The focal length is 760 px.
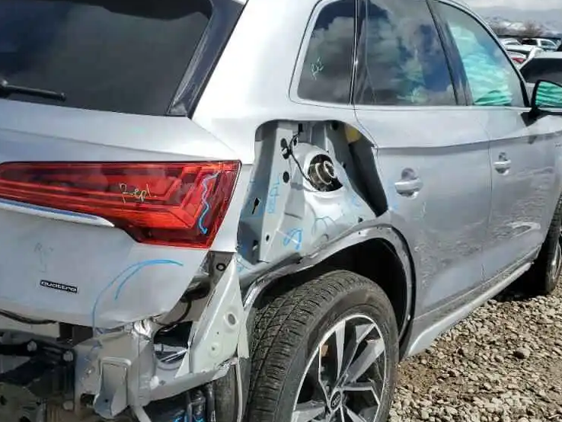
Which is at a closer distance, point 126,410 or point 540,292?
point 126,410

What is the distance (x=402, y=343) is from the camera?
318cm

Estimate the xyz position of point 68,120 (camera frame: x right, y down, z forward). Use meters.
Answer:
(-0.56, -0.24, 1.98)

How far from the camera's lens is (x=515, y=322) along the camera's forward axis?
4.77 meters

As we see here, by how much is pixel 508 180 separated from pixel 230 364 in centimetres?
213

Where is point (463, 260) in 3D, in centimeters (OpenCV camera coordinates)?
(82, 22, 349)

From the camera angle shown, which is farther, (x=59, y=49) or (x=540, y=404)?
(x=540, y=404)

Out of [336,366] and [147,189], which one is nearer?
[147,189]

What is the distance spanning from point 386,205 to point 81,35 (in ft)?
3.88

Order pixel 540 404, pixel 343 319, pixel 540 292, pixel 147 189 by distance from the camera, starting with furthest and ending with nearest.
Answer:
pixel 540 292, pixel 540 404, pixel 343 319, pixel 147 189

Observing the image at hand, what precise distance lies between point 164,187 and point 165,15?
0.60m

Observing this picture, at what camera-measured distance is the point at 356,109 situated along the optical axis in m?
2.64

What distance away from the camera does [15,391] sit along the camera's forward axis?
74.7 inches

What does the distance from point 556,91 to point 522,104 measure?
192mm

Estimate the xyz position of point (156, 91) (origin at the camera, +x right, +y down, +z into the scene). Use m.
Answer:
(-0.34, -0.33, 2.06)

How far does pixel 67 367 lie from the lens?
198 cm

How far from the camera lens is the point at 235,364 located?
2.15 meters

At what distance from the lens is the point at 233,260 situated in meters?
2.05

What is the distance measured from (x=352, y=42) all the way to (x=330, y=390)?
1.24 m

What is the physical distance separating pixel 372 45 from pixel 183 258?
53.0 inches

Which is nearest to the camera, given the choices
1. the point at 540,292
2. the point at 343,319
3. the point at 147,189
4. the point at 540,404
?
the point at 147,189

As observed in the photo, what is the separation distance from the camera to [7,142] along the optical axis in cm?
196

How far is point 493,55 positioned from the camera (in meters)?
4.02
